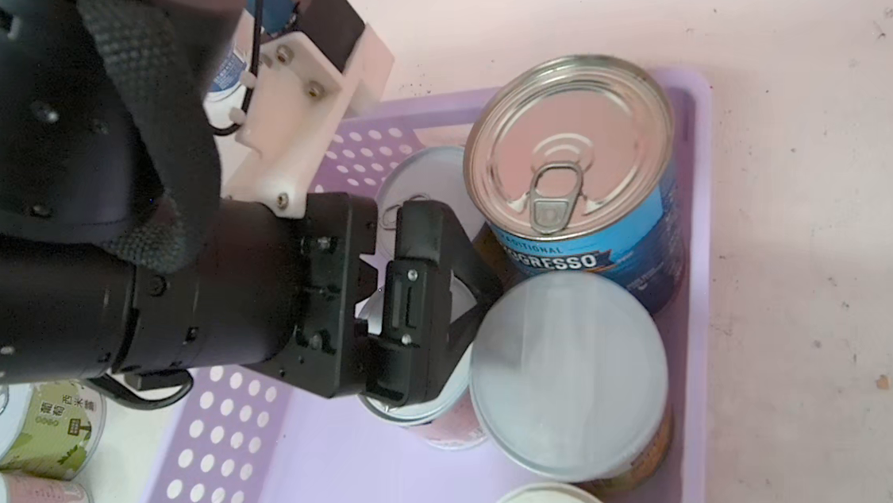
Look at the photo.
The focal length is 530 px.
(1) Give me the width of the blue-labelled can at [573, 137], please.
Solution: 8.3 centimeters.
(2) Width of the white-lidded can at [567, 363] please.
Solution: 7.7 centimeters.
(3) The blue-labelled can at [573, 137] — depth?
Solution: 22.8 centimeters.
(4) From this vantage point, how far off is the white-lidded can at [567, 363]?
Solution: 20.9 centimeters.
